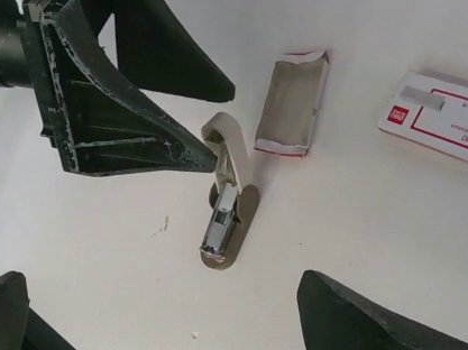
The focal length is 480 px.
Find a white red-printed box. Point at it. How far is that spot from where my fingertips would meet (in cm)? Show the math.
Where the fingertips would meet: pixel (162, 280), depth ≈ 14.9 cm
White red-printed box: pixel (456, 118), depth ≈ 27.3 cm
Ahead = object depth − fingertip depth = 27.3 − 14.9 = 12.4 cm
Right of the fingertips ≈ 16.6 cm
Down from the fingertips ≈ -7.8 cm
Straight-line distance = √(ahead² + right² + down²) = √(12.4² + 16.6² + (-7.8)²) = 22.1 cm
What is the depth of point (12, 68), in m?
0.26
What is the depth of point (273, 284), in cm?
32.9
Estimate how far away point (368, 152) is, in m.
0.31
